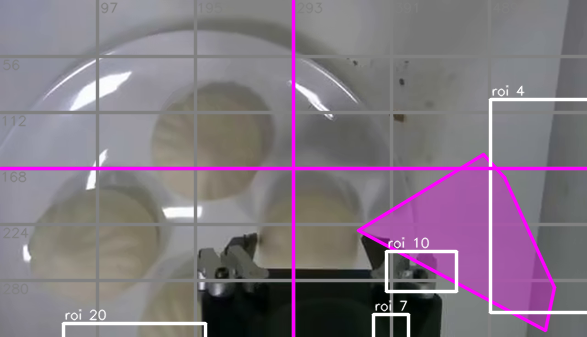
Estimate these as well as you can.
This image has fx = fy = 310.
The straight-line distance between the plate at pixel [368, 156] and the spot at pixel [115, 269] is 198 millimetres.
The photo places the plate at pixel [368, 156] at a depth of 242 millimetres.
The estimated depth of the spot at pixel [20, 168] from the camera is 213 millimetres.
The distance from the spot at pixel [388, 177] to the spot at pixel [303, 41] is 132 millimetres.
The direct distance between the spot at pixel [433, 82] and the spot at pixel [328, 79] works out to 102 millimetres.
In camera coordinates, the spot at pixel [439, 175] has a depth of 269 millimetres.
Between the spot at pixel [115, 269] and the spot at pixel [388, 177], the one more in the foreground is the spot at pixel [115, 269].
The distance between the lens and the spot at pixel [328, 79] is 229 millimetres.
